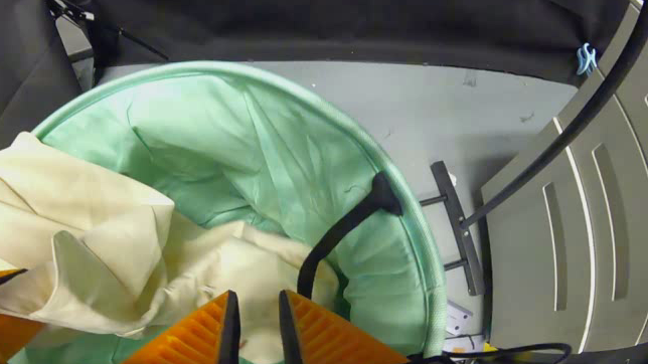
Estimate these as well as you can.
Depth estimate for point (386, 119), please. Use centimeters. Approx. 83.2 centimeters.
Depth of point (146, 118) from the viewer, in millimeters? Approx. 254 millimeters.
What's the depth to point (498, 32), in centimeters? Approx. 79.1 centimeters.
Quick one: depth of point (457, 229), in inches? Approx. 28.1 inches.
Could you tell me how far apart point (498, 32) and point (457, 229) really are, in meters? Approx. 0.672 meters.
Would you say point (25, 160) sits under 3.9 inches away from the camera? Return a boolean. False
